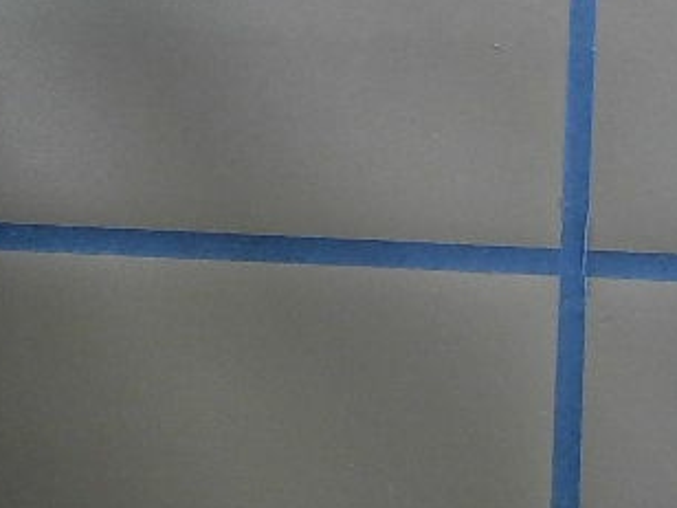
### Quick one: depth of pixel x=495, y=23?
The distance between the lens and pixel x=495, y=23 is 37.9 centimetres.

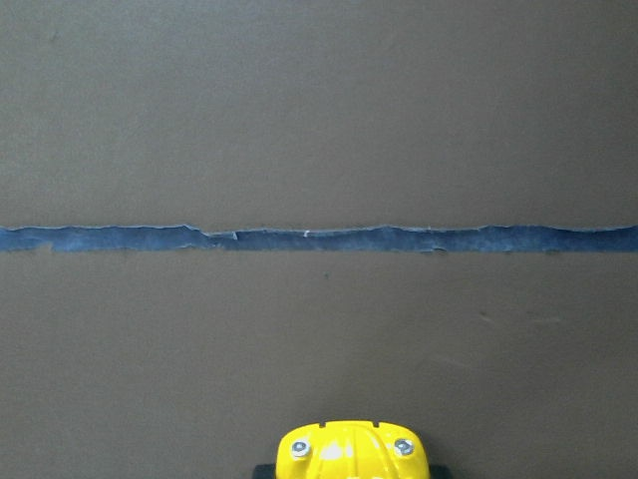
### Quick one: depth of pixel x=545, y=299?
The distance between the lens and pixel x=545, y=299 is 16.5 centimetres.

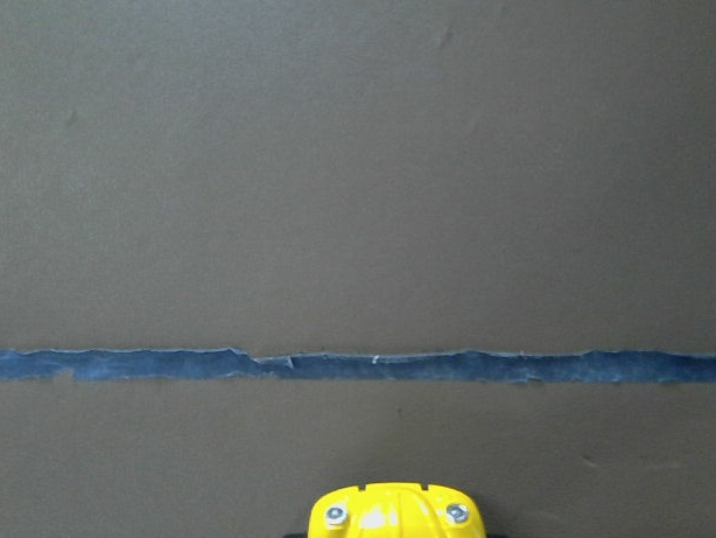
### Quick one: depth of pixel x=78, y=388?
The distance between the lens and pixel x=78, y=388 is 16.8 centimetres.

